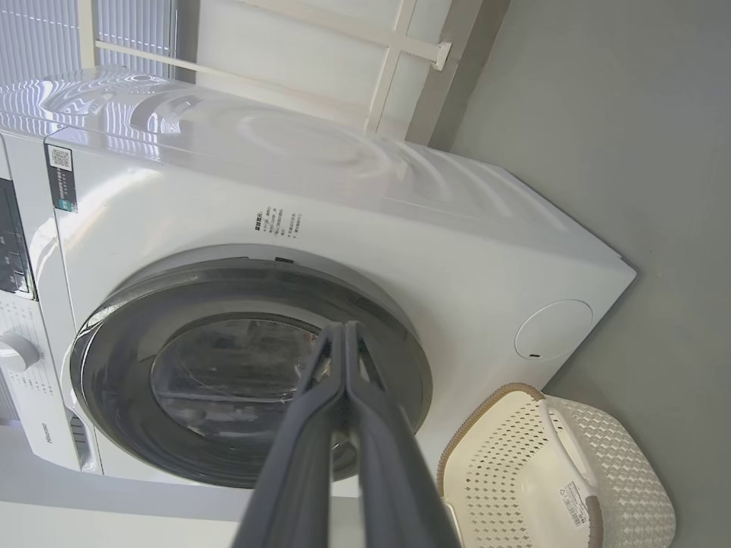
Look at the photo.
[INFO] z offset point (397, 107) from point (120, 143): 0.815 m
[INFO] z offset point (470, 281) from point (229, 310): 0.066 m
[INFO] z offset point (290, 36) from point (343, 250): 0.615 m
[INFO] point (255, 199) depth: 0.347 m
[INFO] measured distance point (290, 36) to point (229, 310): 0.935 m
